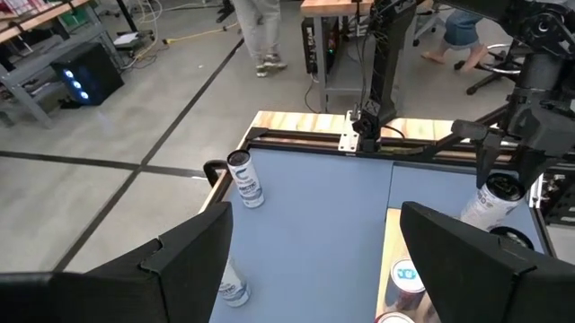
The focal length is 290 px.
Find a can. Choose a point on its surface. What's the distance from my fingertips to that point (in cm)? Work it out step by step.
Where the fingertips would meet: at (317, 214), depth ≈ 11.0 cm
Can: at (240, 165), depth ≈ 64.4 cm
Ahead = object depth - fingertip depth = 64.4 - 11.0 = 53.4 cm
Right of the fingertips ≈ -12.0 cm
Down from the fingertips ≈ -1.4 cm
Straight-line distance = √(ahead² + right² + down²) = √(53.4² + (-12.0)² + (-1.4)²) = 54.7 cm
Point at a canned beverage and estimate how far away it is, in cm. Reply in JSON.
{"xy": [234, 291], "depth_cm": 53.9}
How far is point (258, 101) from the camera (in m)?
2.618
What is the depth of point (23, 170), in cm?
243.7
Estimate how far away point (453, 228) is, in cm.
8.0
